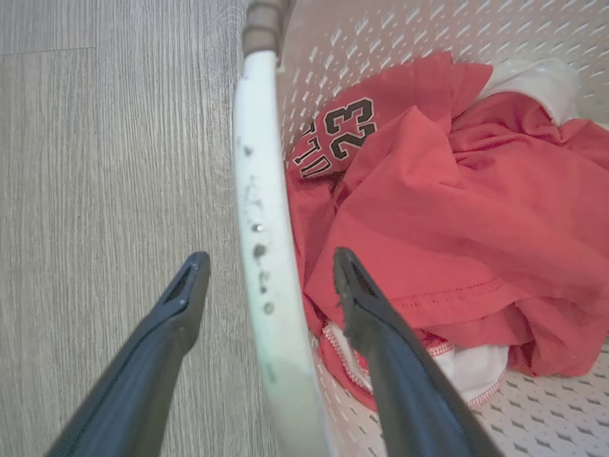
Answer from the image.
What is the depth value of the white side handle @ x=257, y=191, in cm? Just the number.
6.7
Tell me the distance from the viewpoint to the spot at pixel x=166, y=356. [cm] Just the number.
6.7
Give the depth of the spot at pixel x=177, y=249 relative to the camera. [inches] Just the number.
8.7
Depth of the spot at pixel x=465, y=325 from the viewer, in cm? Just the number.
17.0
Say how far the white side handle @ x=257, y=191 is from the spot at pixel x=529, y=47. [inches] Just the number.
8.3
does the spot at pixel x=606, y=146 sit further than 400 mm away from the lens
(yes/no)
No.
